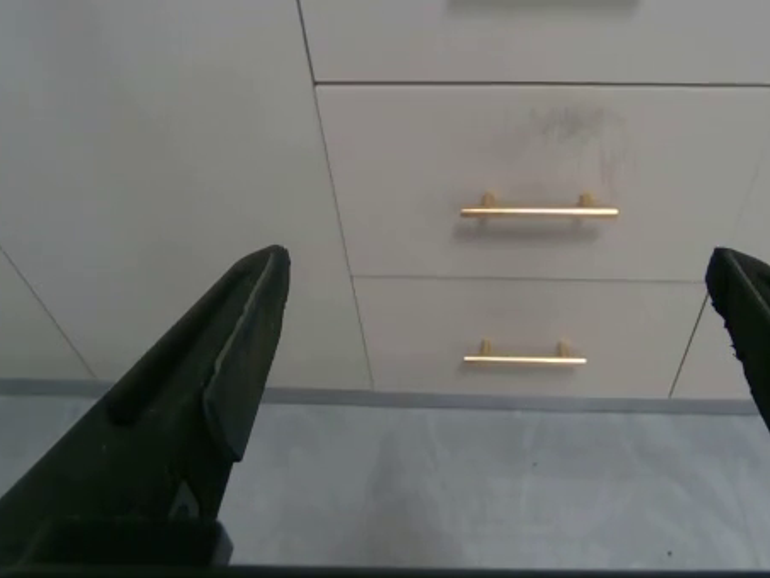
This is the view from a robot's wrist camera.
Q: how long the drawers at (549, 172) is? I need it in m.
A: 0.393 m
